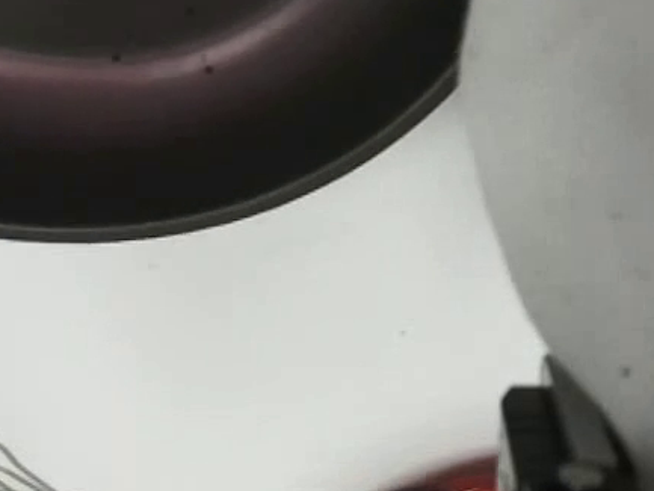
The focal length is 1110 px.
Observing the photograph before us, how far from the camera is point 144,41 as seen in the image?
1.320ft

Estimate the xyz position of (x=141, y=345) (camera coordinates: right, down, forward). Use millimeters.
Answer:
(-85, 46, 519)

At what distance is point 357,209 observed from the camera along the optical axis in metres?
0.461

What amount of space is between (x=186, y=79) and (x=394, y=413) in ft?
0.725

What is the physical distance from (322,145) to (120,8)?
0.281 feet

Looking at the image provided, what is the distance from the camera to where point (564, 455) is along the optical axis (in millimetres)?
139

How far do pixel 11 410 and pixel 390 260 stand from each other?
208mm

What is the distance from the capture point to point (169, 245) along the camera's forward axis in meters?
0.477

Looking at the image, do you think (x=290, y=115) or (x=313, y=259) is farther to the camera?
(x=313, y=259)

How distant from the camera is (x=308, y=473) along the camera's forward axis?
1.925 ft

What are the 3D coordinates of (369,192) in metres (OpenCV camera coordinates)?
(0.018, -0.021, 0.455)

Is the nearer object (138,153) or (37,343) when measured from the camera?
(138,153)

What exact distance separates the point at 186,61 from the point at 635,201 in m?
0.277

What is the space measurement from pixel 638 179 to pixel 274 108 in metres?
0.256

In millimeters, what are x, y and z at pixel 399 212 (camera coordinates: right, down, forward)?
(30, -14, 460)

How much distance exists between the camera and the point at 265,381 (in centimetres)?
53.5

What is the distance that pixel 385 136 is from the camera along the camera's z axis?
0.366m

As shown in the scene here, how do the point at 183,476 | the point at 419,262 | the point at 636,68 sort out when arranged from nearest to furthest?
the point at 636,68, the point at 419,262, the point at 183,476

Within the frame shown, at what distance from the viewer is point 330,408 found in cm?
54.9

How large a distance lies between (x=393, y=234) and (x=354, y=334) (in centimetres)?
6.5

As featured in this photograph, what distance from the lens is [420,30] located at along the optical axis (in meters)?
0.363

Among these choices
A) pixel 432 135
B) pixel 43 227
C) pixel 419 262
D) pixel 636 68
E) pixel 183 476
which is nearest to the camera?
pixel 636 68
